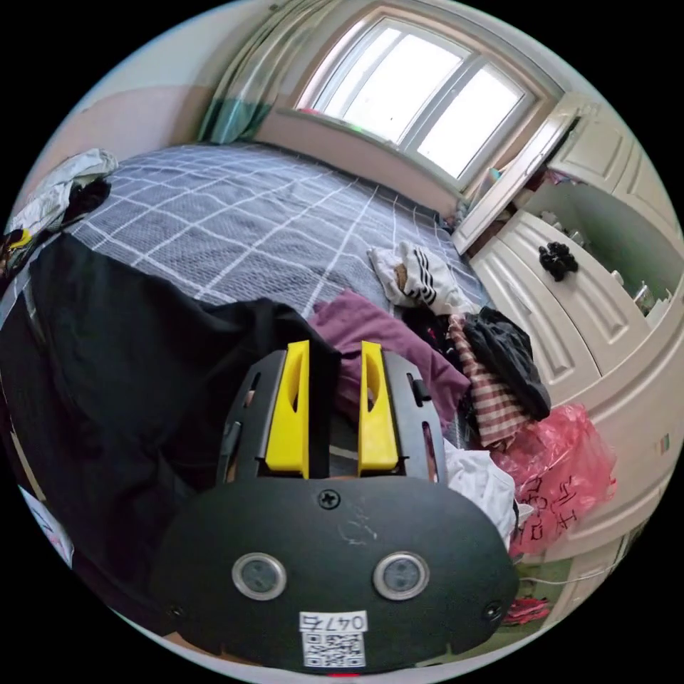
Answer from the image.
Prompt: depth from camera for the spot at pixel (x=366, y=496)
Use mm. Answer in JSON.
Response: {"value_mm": 46}

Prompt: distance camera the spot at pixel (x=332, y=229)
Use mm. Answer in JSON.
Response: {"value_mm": 639}

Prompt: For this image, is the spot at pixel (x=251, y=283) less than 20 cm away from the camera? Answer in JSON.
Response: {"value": false}

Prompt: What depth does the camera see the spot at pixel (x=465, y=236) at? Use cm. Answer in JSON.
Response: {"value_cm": 113.6}

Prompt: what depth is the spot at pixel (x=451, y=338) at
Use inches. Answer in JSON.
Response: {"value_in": 17.4}

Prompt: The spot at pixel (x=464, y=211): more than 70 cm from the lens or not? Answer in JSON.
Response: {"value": true}

